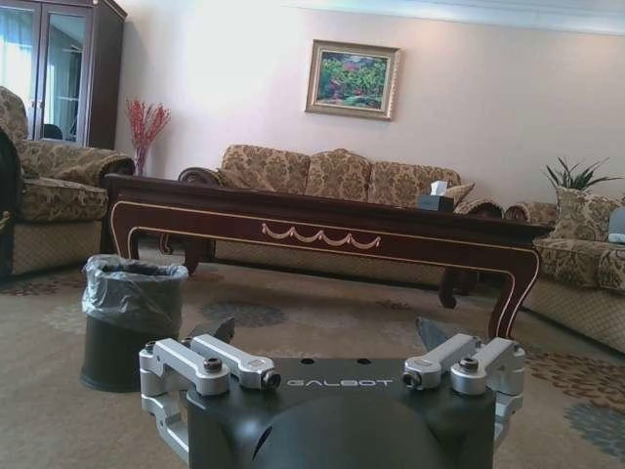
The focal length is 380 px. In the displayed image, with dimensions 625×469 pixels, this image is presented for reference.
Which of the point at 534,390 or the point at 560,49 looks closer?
the point at 534,390

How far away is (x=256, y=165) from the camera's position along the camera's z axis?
3243 millimetres

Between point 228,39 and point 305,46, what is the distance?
2.368 ft

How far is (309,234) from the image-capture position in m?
1.47

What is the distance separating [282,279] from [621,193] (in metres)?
3.12

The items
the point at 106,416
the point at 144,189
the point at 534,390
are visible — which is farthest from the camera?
the point at 144,189

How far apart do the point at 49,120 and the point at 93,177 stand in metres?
1.81

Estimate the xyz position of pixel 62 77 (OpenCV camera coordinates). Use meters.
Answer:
(-2.124, -1.377, 3.274)

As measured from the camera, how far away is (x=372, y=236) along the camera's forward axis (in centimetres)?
145.3

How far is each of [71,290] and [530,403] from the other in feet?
5.68

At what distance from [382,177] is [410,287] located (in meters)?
1.02

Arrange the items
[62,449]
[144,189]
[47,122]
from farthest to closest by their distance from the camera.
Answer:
1. [47,122]
2. [144,189]
3. [62,449]

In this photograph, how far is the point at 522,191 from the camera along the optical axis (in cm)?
344.1

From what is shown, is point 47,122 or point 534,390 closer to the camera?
point 534,390

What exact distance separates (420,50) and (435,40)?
0.15m

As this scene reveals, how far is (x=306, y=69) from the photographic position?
137.96 inches

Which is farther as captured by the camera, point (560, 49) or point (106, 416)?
point (560, 49)

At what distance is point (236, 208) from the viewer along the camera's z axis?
1.47 meters

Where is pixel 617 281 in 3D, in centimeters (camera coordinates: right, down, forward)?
(123.0, 17.9, 150.3)

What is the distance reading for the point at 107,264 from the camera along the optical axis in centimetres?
97.6

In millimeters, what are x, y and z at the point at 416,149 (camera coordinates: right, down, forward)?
(993, -804, 3489)

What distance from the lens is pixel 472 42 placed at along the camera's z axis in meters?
3.41

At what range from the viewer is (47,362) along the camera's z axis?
0.96m
